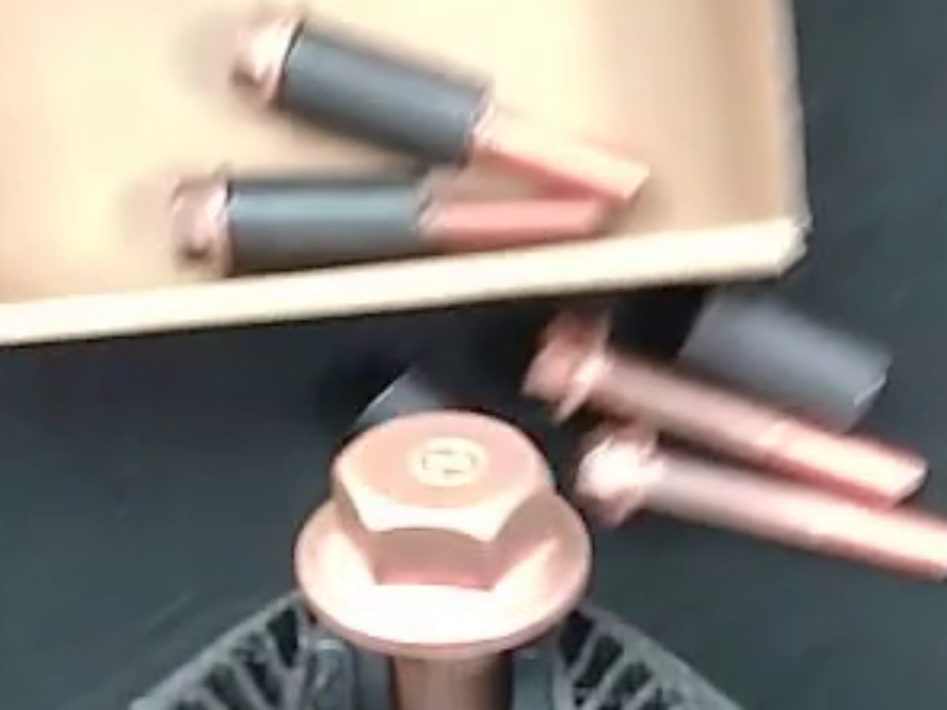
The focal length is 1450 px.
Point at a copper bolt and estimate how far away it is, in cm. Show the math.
Position in the image: (574, 369)
Edge pixels: (537, 356), (919, 484)
Span in pixels = √((919 - 537)² + (484 - 356)²) = 403 px
Physical span ≈ 7.4 cm
Distance from the camera = focal length · physical span / span in pixels = 1450 · 7.4 / 403 = 26.6 cm
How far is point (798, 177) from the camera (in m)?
0.266
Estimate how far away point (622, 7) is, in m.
0.257
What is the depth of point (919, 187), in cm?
26.7
